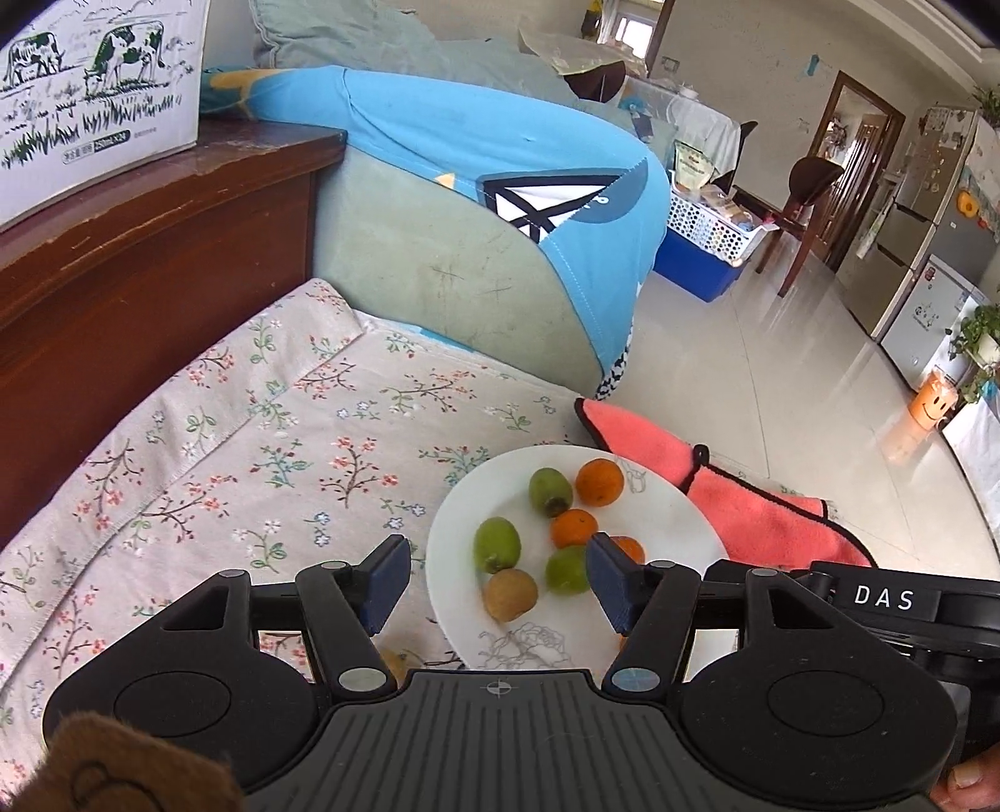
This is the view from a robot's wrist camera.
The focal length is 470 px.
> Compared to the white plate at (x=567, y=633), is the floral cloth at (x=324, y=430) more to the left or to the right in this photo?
Left
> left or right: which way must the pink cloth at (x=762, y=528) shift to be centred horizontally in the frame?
Left
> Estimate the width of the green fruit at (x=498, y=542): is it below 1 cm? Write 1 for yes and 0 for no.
0
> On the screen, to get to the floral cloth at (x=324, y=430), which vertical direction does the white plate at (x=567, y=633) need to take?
Up
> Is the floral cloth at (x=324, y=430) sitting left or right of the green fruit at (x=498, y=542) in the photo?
Left
